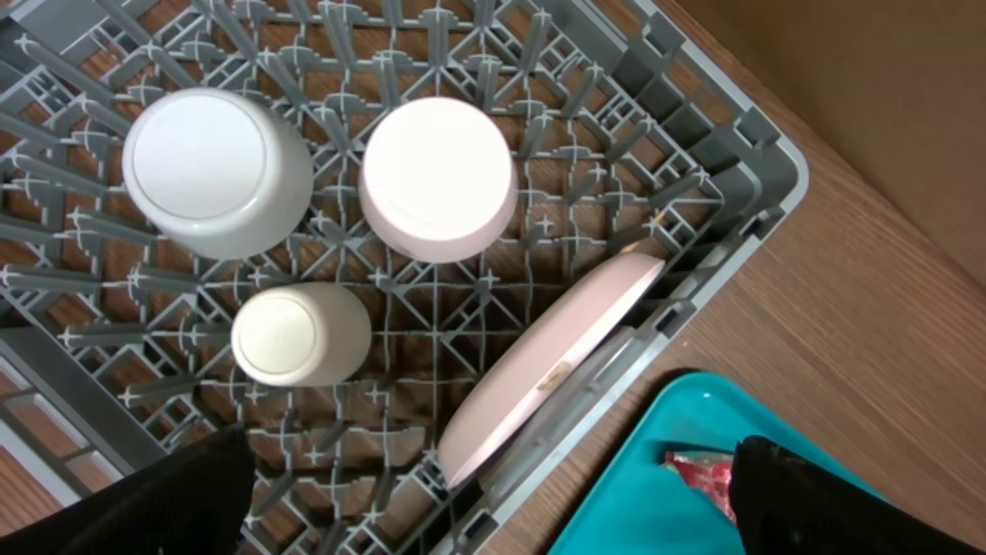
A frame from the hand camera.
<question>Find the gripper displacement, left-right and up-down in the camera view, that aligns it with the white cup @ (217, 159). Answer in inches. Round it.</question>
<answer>7 to the left / 0 up</answer>
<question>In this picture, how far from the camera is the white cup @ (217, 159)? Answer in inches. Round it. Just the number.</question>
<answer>12</answer>
